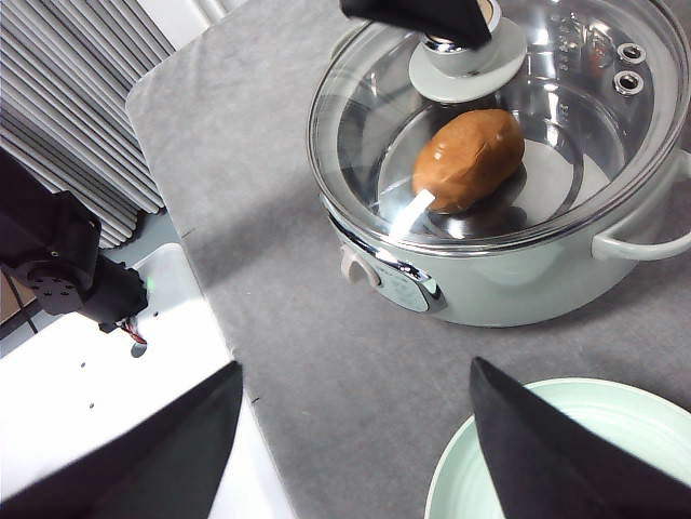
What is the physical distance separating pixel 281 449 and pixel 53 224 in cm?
27.4

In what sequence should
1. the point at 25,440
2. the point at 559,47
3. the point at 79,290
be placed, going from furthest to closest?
the point at 25,440
the point at 79,290
the point at 559,47

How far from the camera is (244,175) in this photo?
0.563 metres

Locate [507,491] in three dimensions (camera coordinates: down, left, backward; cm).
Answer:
(4.8, -3.2, -10.1)

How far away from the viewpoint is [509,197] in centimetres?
39.2

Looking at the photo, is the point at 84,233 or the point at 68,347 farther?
the point at 68,347

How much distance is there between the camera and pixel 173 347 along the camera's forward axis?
48.3 centimetres

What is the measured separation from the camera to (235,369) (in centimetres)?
11.9

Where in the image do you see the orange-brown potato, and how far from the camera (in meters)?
[469, 160], 0.343 meters

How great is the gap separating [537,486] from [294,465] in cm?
33.7

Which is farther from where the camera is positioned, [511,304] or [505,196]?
[505,196]

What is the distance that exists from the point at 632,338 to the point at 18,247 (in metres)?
0.484

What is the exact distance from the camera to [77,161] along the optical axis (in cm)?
144.0

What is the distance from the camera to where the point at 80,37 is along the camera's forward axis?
4.089 ft

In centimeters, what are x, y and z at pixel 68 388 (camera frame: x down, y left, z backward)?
(13.4, 29.4, -50.3)

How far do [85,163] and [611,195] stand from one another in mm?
1536

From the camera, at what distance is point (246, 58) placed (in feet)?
2.184

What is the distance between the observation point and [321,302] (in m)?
0.451

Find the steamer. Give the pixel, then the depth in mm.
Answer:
[509,281], 295 mm
